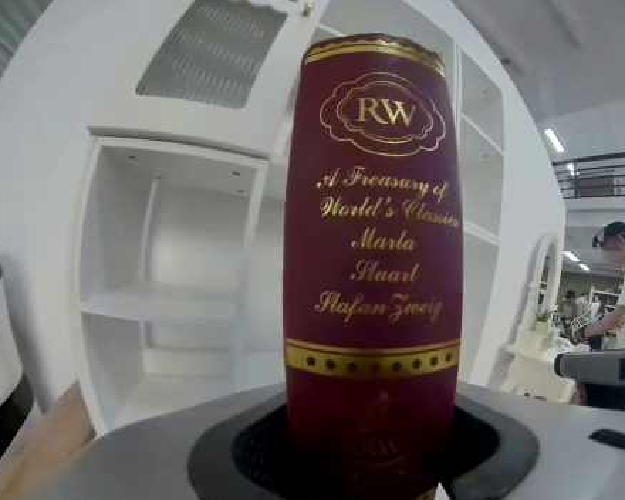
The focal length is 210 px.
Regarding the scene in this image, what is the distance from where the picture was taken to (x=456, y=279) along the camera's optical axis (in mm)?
52

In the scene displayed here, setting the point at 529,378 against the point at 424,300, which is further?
the point at 529,378

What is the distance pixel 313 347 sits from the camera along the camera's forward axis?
0.186ft

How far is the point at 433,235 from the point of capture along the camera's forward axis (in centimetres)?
4.9

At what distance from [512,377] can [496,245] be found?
105.8cm

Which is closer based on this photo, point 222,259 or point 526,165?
point 222,259

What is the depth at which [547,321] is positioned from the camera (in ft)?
2.79

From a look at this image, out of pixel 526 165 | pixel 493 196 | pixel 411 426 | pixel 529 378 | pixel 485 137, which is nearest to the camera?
pixel 411 426

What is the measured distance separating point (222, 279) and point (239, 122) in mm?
351

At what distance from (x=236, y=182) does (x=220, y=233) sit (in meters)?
0.16

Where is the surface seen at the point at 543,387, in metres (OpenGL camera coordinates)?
(1.244, -0.765, -0.605)

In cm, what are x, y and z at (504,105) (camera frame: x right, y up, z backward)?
(67.9, 58.3, -52.9)

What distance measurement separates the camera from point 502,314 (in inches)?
35.09

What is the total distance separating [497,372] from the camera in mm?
928

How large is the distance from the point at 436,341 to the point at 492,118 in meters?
0.97

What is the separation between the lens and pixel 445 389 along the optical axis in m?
0.05

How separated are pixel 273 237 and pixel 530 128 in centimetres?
194.7

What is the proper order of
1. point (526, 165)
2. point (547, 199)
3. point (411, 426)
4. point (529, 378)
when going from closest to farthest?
point (411, 426) → point (529, 378) → point (526, 165) → point (547, 199)

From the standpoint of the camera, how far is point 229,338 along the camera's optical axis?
0.56 m

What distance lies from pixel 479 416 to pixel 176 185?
0.59 m

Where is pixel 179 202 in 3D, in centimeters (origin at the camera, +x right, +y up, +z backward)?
(-31.3, 11.3, -48.9)

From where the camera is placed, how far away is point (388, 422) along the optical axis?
0.155ft

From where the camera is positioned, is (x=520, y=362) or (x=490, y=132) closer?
(x=490, y=132)
